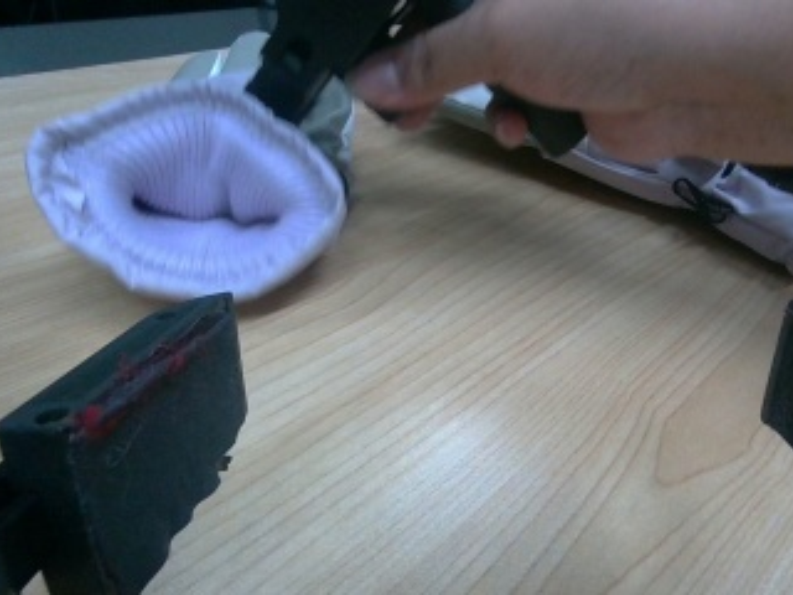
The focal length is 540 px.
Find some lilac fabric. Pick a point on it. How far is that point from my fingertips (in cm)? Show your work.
Where the fingertips would meet: pixel (499, 333), depth ~ 11.4 cm
Lilac fabric: pixel (189, 192), depth ~ 19.6 cm
Forward = object depth - fingertip depth = 19.6 - 11.4 = 8.2 cm
Right of the fingertips ~ -10.6 cm
Down from the fingertips ~ -4.6 cm
Distance = sqrt(forward**2 + right**2 + down**2) = sqrt(8.2**2 + (-10.6)**2 + (-4.6)**2) = 14.2 cm
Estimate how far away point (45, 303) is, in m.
0.191
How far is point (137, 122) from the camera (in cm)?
18.2
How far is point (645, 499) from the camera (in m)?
0.144
